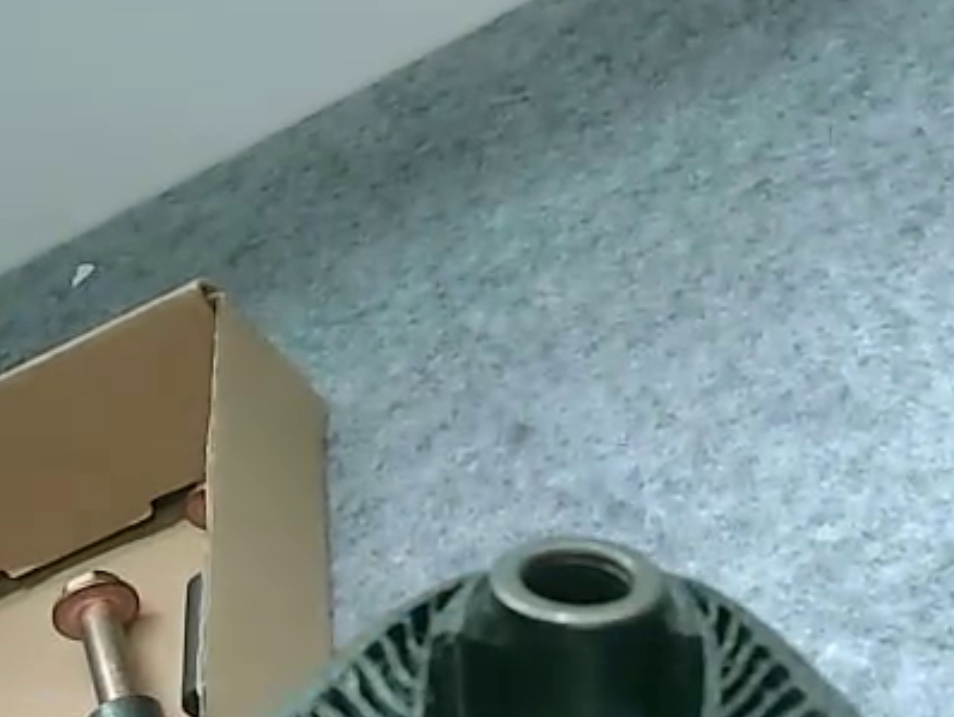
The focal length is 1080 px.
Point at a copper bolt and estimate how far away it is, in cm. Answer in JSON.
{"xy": [99, 605], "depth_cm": 28.3}
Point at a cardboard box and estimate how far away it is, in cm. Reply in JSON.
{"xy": [51, 473], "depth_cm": 30.2}
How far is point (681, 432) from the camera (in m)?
0.27
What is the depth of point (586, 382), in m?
0.29
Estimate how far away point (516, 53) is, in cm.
40.2
